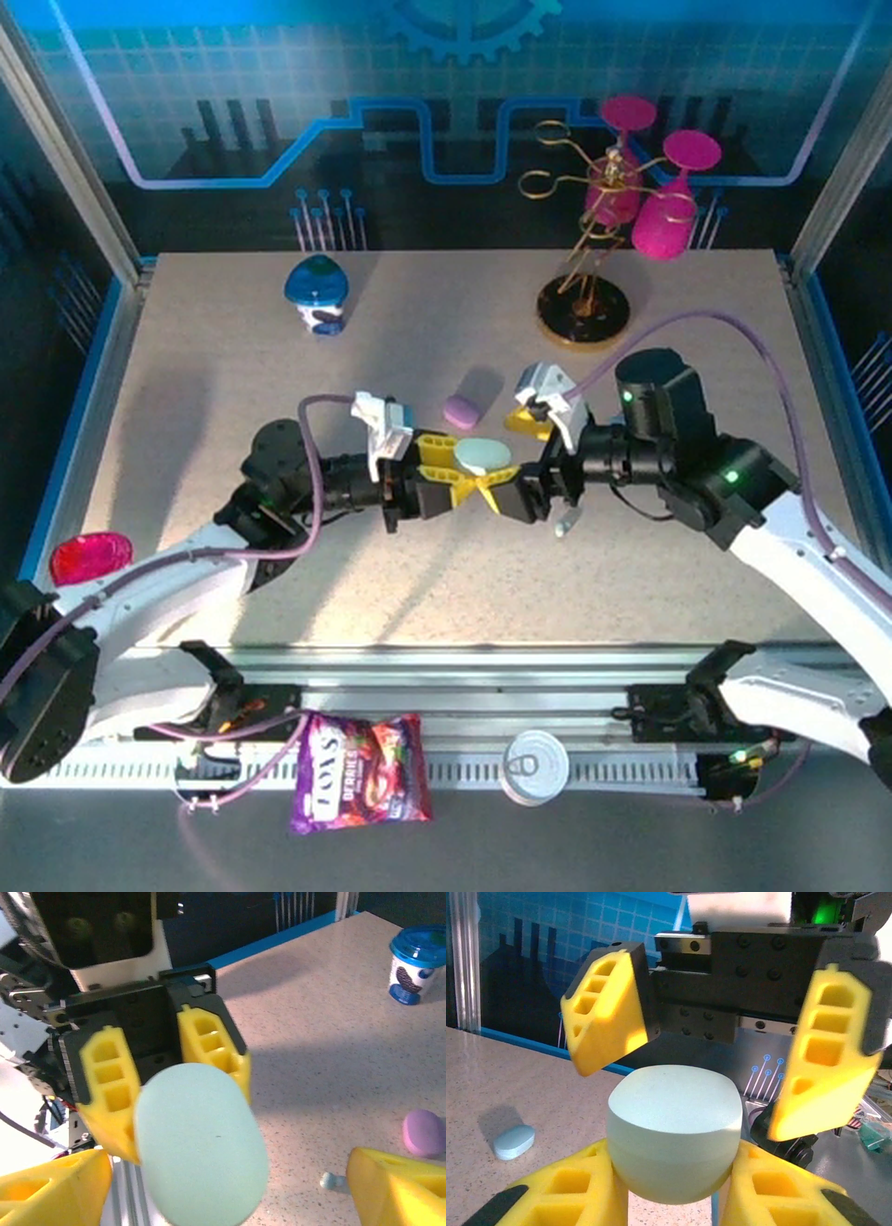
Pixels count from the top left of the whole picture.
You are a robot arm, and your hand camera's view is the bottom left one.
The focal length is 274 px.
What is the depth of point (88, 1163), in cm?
7.9
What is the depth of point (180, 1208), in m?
0.082
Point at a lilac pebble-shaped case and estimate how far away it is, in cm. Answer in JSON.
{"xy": [424, 1132], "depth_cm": 32.9}
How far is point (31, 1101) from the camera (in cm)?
54.2
